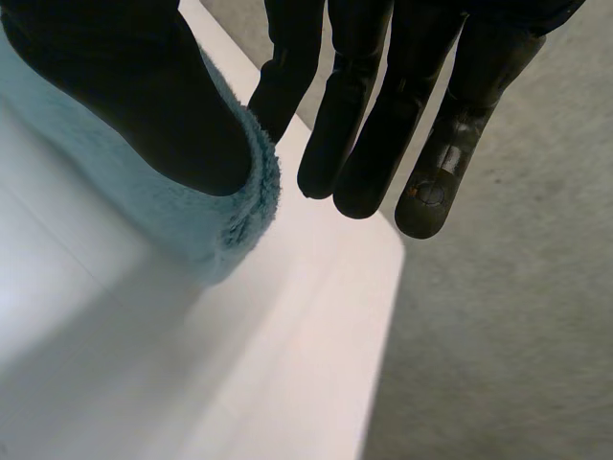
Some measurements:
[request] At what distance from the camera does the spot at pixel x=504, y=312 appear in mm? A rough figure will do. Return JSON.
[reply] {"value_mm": 790}
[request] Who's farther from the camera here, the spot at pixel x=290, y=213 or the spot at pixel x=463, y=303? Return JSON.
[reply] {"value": "spot at pixel x=463, y=303"}
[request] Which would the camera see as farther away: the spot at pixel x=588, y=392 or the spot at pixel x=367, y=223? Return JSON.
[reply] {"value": "spot at pixel x=588, y=392"}
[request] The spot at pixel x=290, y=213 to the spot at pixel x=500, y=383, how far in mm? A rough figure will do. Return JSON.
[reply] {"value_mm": 694}
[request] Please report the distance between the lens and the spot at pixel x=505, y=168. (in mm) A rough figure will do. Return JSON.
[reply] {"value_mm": 662}
